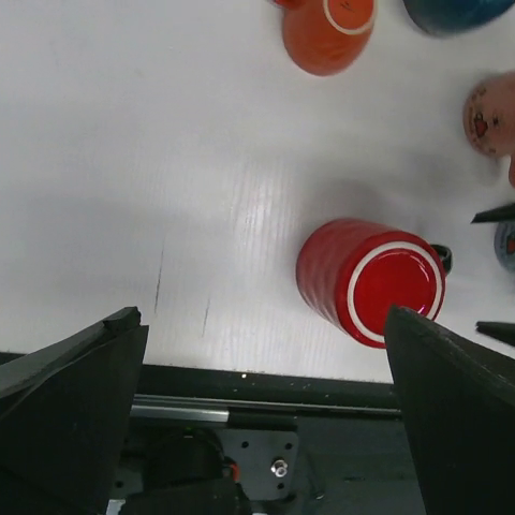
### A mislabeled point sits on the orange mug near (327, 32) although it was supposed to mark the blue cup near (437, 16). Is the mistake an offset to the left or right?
left

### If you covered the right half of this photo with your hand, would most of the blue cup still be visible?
no

